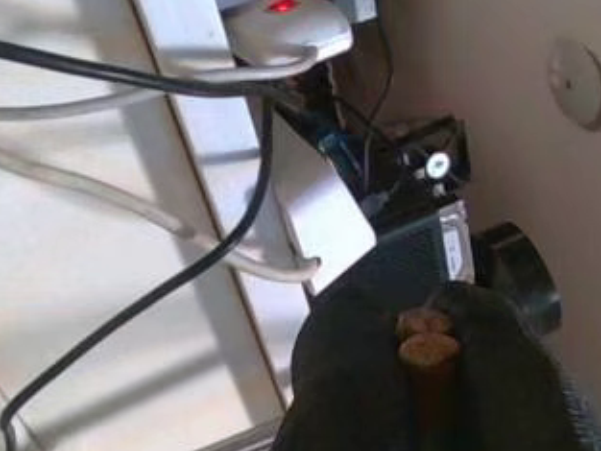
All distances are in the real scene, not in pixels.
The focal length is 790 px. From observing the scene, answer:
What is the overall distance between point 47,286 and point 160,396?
122 millimetres

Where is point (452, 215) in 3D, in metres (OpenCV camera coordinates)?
(0.131, -0.008, 0.665)

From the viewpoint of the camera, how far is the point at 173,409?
1.830ft

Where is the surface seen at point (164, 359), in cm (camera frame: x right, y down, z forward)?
(-9.3, 9.2, 53.6)

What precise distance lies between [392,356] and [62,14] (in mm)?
363

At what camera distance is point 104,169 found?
0.45m

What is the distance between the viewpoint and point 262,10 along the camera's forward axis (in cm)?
43.0

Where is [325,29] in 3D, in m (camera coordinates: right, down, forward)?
(0.014, -0.104, 0.423)

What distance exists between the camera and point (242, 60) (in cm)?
42.3

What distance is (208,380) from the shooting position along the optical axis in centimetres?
55.7

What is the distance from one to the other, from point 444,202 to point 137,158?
0.975 ft

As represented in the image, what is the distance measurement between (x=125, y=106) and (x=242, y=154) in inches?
2.68

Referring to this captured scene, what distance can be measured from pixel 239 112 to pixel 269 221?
6.8 centimetres

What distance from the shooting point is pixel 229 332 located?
21.48 inches

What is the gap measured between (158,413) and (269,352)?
9.4 centimetres

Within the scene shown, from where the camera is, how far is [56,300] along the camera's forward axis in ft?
1.59

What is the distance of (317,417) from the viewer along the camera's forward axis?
0.227 ft

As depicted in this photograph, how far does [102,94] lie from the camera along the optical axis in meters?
0.43
